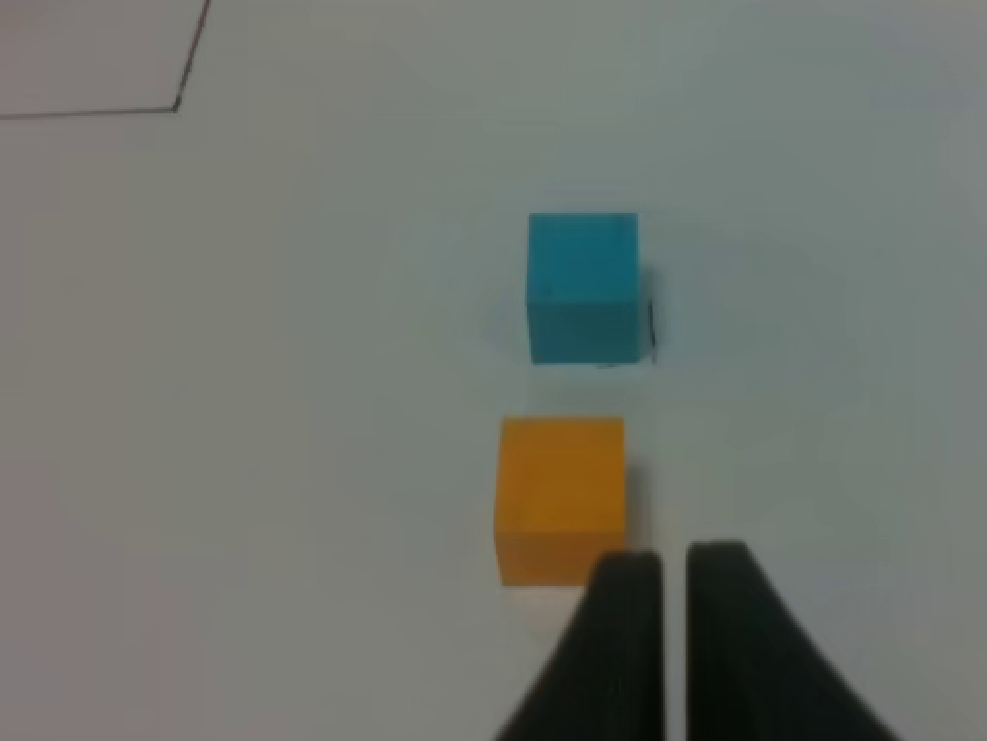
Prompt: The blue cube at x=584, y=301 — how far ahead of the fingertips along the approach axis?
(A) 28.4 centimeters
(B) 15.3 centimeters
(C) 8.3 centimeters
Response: A

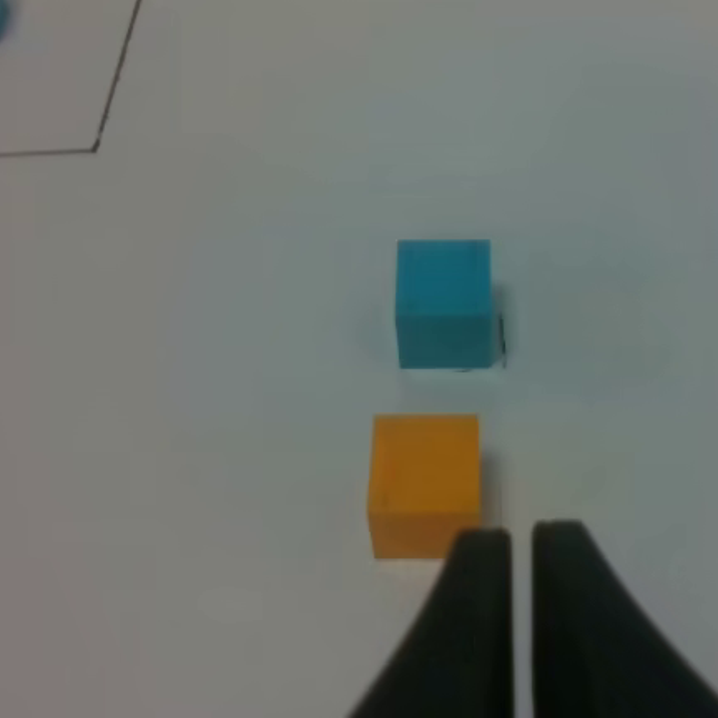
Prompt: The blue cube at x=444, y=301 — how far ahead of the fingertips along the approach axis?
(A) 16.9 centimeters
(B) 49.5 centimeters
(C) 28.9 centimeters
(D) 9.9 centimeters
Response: C

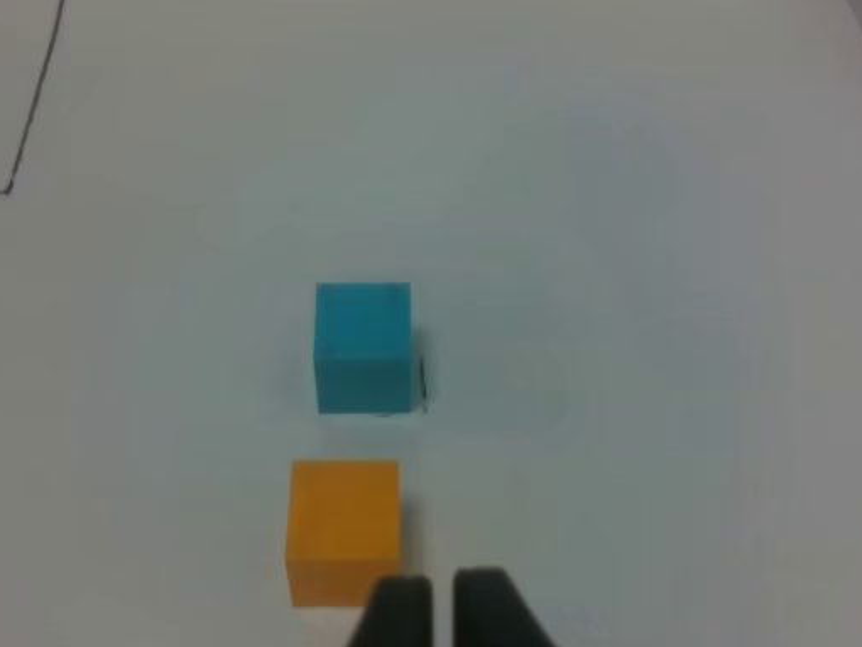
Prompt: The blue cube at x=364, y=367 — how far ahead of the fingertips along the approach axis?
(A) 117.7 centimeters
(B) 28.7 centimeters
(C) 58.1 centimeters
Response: B

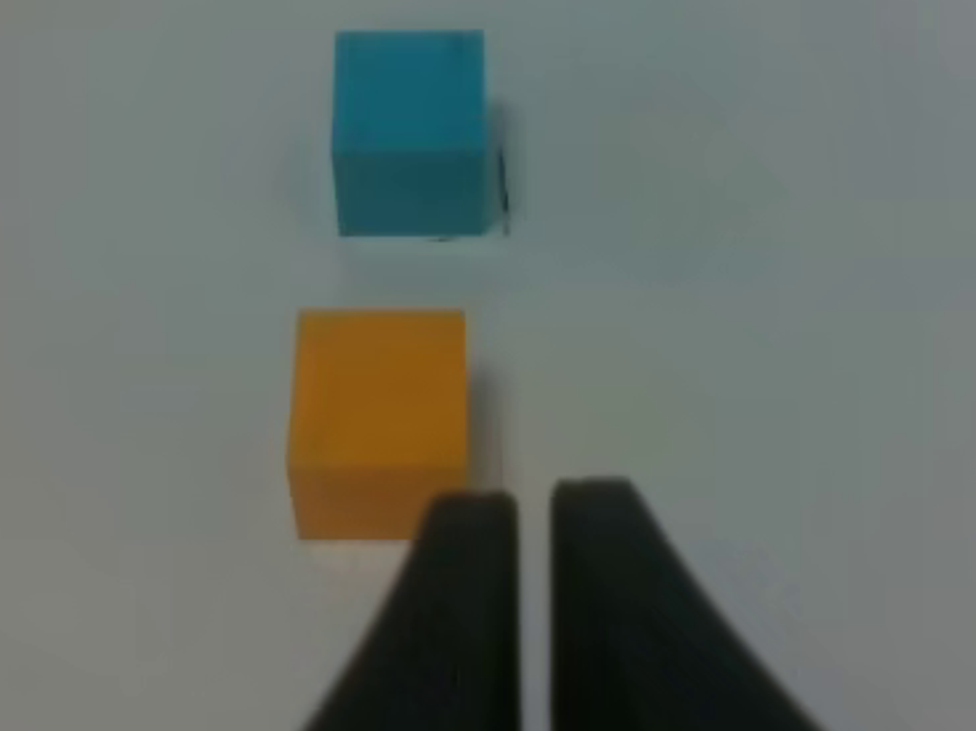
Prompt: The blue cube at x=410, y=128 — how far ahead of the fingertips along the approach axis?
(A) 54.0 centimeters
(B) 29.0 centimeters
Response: B

